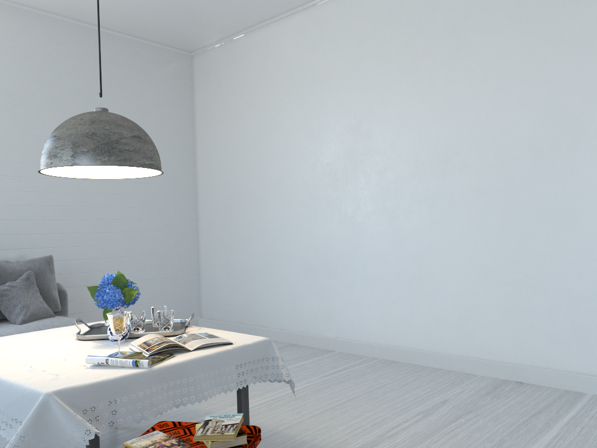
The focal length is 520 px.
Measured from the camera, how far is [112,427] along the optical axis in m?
1.99

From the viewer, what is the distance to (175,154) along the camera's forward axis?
6.72 meters

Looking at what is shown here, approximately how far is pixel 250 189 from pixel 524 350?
3.50 metres

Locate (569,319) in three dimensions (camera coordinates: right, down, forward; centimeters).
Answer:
(204, 65, 390)

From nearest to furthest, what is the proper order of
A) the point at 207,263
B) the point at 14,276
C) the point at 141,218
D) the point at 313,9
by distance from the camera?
the point at 14,276 < the point at 313,9 < the point at 141,218 < the point at 207,263

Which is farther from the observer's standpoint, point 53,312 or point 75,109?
point 75,109

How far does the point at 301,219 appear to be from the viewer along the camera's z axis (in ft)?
18.7

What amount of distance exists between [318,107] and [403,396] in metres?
3.08

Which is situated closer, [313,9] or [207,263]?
[313,9]

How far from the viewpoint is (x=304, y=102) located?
5.62 meters

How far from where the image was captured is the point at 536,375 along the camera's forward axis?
4.04m

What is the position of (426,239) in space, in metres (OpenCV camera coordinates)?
(1.16, 0.05, 4.67)

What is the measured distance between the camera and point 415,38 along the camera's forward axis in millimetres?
4697

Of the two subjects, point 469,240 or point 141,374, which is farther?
point 469,240

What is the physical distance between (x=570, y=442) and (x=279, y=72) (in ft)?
14.9

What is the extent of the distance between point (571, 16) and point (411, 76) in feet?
4.42

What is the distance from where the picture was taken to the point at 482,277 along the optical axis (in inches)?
171

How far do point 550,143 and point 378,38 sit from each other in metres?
1.94

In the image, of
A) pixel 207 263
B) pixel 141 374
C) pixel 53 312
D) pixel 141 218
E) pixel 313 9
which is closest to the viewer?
pixel 141 374

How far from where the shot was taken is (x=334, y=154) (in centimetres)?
535

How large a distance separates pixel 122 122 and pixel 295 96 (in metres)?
3.42

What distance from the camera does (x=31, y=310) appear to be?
454 centimetres

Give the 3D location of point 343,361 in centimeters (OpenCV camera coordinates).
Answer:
(43, 122, 495)
